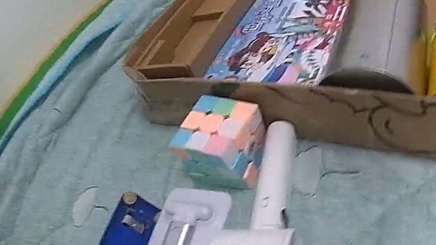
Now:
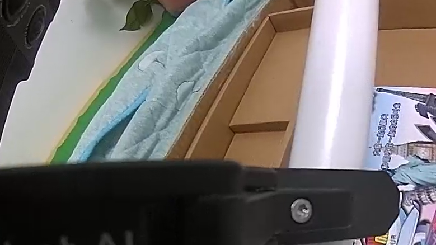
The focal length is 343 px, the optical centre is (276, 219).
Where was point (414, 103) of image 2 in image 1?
[305, 2]
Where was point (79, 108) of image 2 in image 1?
[60, 36]
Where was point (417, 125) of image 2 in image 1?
[304, 10]
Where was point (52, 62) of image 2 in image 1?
out of view
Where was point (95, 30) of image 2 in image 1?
out of view
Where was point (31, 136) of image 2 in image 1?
[19, 53]
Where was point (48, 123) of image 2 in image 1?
[34, 45]
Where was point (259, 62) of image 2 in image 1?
out of view
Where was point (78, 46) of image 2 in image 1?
out of view
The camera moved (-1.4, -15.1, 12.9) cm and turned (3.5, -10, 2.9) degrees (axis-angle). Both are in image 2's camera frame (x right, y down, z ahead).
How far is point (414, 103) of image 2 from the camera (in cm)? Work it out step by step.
Same point in image 1: (305, 2)
Lens distortion: too large to triangulate
Depth ≈ 20.6 cm
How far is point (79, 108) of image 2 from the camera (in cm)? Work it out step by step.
Same point in image 1: (60, 36)
Lens distortion: too large to triangulate
Depth ≈ 61.9 cm
